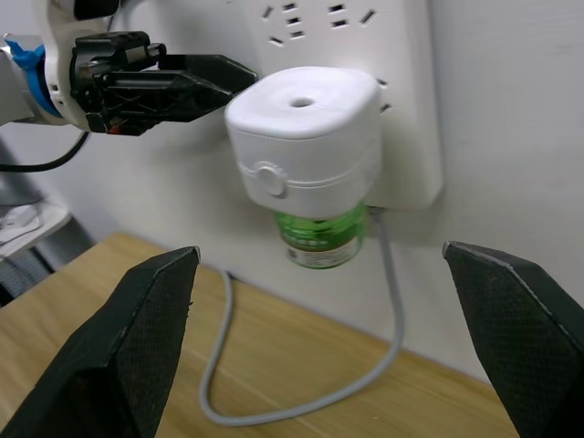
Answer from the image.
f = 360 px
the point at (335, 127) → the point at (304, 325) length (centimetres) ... 26
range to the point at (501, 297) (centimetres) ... 8
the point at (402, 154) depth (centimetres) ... 19
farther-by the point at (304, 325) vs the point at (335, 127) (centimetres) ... 22
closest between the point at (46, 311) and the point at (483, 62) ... point at (483, 62)
